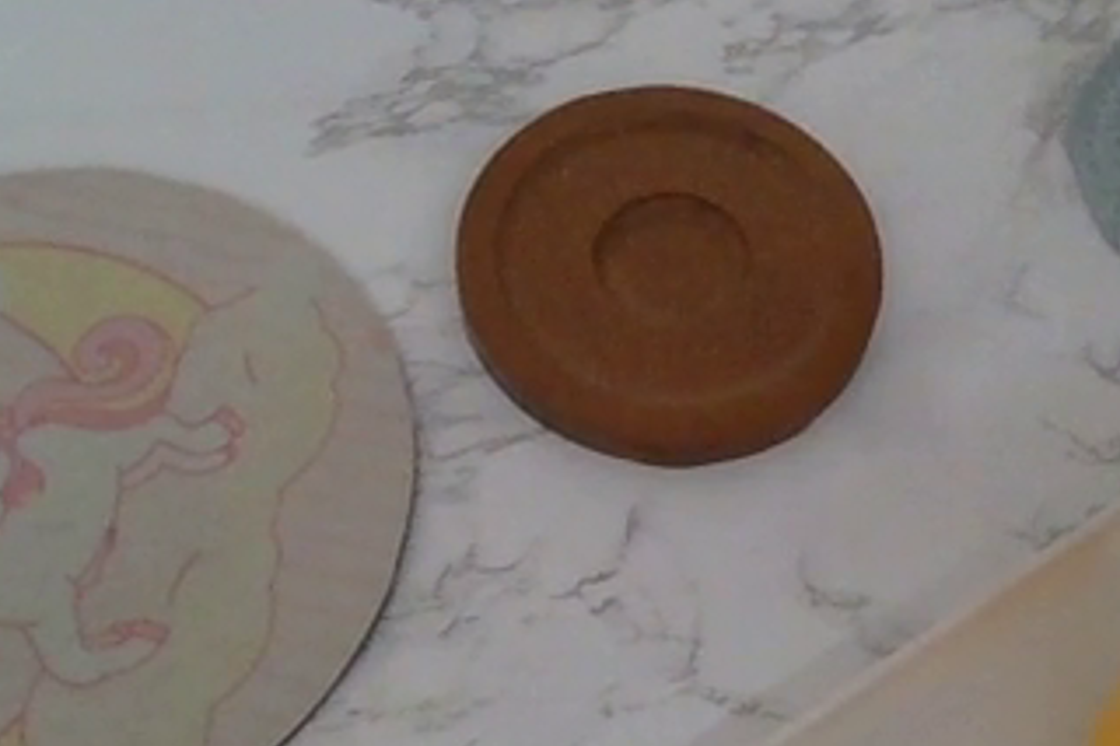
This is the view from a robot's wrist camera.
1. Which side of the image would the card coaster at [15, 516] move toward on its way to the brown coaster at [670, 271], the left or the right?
right
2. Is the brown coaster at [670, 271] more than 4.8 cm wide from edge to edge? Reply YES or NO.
YES
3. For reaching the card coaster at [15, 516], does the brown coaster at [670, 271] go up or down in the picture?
down
